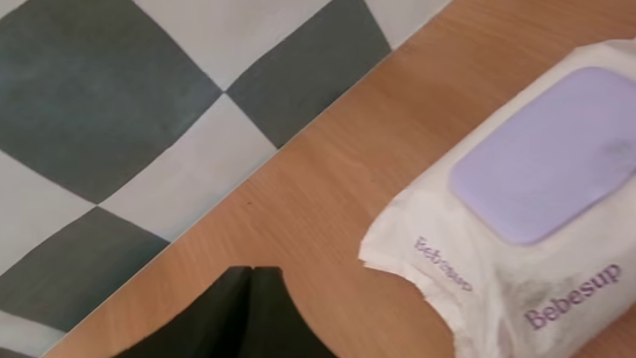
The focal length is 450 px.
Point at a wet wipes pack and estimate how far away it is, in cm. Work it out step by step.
Position in the image: (528, 235)
Edges: (485, 122), (633, 303)
Size in pixels = √((633 - 485)² + (303 - 122)²) = 234 px
Real size ≈ 11.9 cm
Depth = focal length · real size / size in pixels = 450 · 11.9 / 234 = 22.9 cm
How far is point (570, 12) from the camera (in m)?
0.371
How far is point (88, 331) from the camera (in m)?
0.456
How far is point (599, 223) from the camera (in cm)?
21.4
